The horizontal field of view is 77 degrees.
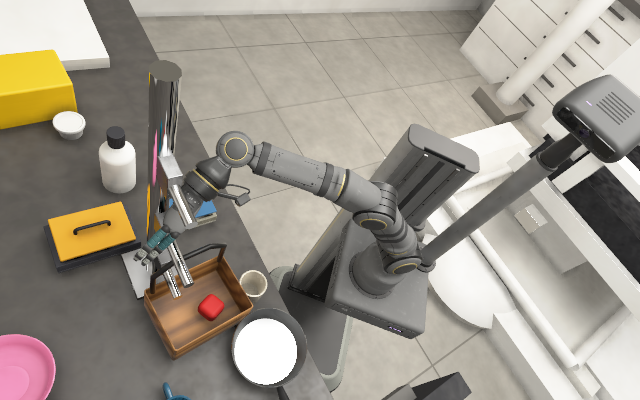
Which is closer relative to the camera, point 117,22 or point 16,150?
point 16,150

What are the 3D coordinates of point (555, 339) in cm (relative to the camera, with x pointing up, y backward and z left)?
(-72.5, -210.8, -122.5)

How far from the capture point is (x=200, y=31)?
2.843 meters

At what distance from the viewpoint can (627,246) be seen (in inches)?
74.56

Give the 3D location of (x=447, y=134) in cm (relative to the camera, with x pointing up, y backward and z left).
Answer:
(51.5, -318.6, -100.2)

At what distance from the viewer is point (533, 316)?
2165 millimetres

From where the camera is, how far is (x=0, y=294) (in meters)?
0.852

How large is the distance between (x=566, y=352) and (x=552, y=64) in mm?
2392

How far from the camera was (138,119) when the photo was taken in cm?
121.2

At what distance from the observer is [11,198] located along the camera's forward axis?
965 millimetres

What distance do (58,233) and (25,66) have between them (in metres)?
0.469

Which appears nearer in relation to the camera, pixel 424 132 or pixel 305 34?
pixel 424 132

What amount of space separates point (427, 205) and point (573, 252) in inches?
66.37

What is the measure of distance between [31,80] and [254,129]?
1539 millimetres

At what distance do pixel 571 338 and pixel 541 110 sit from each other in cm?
210.1

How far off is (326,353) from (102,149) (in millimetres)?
1155

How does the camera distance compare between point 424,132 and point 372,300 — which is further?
point 372,300

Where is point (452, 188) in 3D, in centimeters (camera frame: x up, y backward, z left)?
(3.1, -109.3, -35.7)

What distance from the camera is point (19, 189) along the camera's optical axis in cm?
98.3

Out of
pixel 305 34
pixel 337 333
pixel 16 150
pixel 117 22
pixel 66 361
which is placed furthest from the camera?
pixel 305 34

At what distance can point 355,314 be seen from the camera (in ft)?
3.763

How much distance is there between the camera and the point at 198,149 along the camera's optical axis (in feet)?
4.028

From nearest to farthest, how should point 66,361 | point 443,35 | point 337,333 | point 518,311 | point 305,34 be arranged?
point 66,361 < point 337,333 < point 518,311 < point 305,34 < point 443,35
